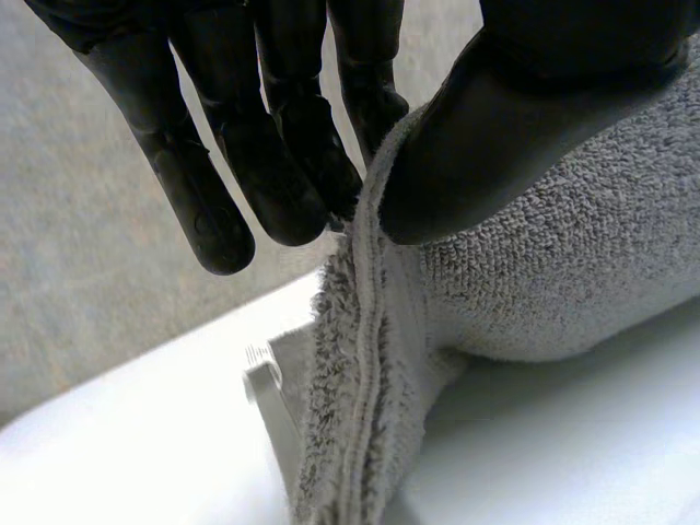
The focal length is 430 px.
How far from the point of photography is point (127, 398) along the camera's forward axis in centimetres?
47.7

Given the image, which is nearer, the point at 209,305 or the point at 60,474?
the point at 60,474

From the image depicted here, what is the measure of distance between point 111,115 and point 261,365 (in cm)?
36.6

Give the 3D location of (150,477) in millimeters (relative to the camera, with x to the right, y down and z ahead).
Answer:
(-160, 168, 339)

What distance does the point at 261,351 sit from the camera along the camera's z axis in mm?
478

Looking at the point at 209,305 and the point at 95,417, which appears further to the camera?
the point at 209,305

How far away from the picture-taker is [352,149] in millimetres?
665

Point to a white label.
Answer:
(269,394)

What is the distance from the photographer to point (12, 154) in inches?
19.47

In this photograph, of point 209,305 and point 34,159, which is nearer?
point 34,159

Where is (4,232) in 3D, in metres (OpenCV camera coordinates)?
(-0.408, -0.040, 0.502)

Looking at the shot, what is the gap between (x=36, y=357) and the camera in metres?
0.53

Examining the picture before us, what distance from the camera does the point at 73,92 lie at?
510mm

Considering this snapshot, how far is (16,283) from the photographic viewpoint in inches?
20.21

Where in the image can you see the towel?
(526, 273)

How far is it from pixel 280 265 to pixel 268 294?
0.155ft

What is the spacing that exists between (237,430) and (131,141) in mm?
393

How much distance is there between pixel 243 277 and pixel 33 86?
1.098 ft

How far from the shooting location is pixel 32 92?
1.622ft
